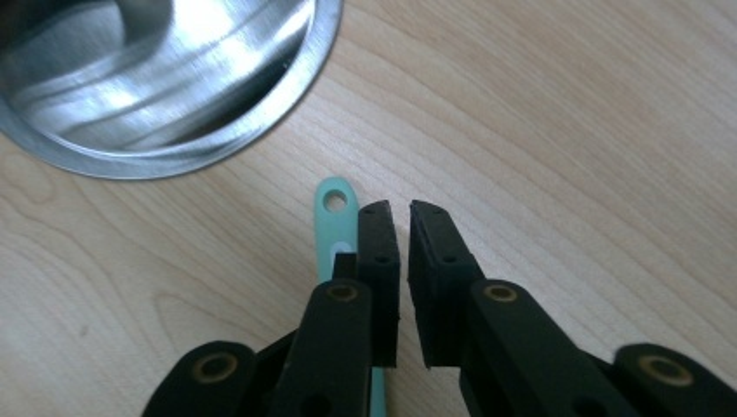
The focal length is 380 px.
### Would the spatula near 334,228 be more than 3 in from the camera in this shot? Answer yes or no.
yes

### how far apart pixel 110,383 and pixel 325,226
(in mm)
approx. 87 mm

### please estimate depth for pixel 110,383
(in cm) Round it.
approx. 12 cm

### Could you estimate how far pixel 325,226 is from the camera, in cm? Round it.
approx. 13 cm

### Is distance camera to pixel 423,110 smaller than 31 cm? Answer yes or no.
yes

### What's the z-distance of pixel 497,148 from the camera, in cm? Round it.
approx. 14 cm

